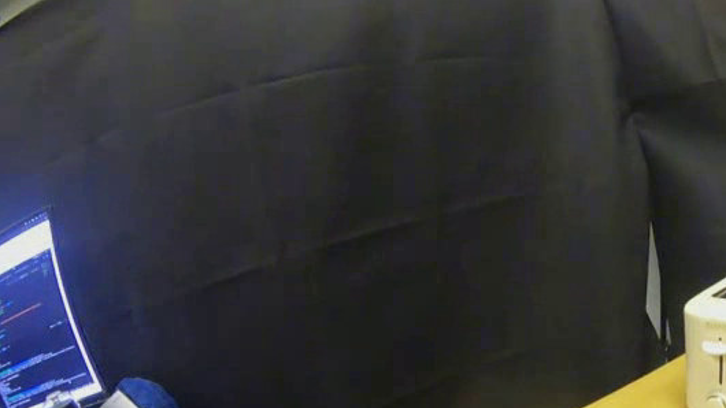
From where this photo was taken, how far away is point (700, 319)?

350 mm

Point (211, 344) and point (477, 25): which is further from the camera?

point (477, 25)

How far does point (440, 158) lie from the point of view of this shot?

819 mm

